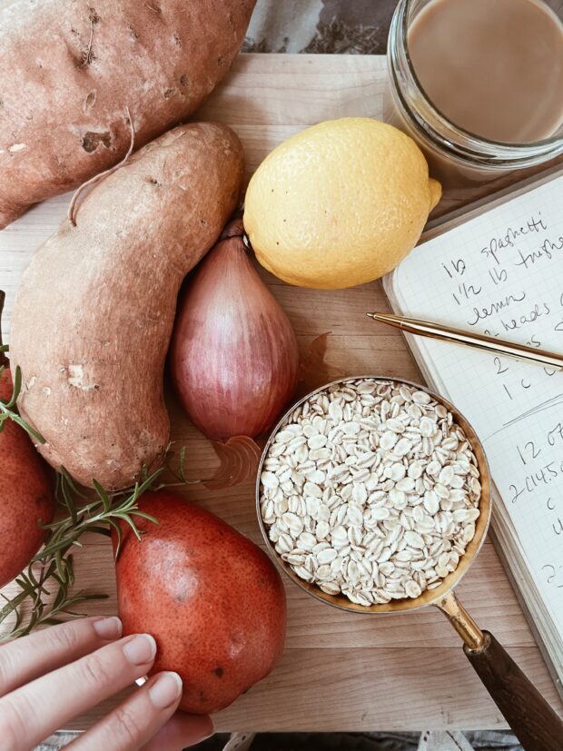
I'm about to grab the shallot located at (232, 345). How wide is it?
A: 41 centimeters
B: 21 centimeters
C: 5 centimeters
D: 11 centimeters
C
What is the true length of the sweet potato located at (119, 302), not its size in pixels?
A: 63 centimeters
B: 15 centimeters
C: 31 centimeters
D: 7 centimeters
B
How long is it, the shallot located at (232, 345)?
A: 18 centimeters
B: 4 centimeters
C: 9 centimeters
C
From this photo, how wide is the red pear located at (201, 601)?
A: 7 centimeters
B: 4 centimeters
A
Estimate the real-world distance between the shallot located at (232, 345) and the yellow lemon located at (339, 202).
A: 5 centimeters
B: 8 centimeters
B
